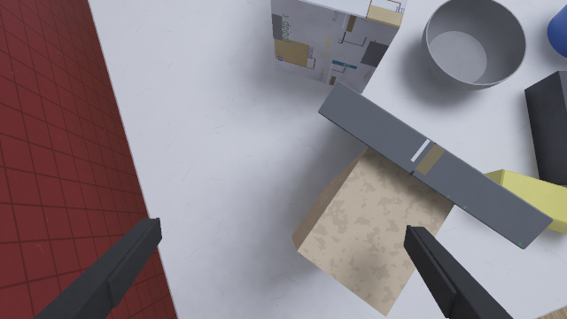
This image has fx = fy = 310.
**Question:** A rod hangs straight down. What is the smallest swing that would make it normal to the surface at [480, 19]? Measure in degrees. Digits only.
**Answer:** 64

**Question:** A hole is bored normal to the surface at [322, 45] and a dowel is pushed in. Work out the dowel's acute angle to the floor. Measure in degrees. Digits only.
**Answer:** 0

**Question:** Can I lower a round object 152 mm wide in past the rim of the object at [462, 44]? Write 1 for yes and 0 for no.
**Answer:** 0

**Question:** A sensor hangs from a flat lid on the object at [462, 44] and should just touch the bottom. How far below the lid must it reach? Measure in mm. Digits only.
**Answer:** 32

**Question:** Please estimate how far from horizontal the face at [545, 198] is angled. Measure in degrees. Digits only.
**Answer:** 0

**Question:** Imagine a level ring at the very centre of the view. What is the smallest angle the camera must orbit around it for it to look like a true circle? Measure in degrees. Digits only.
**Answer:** 12

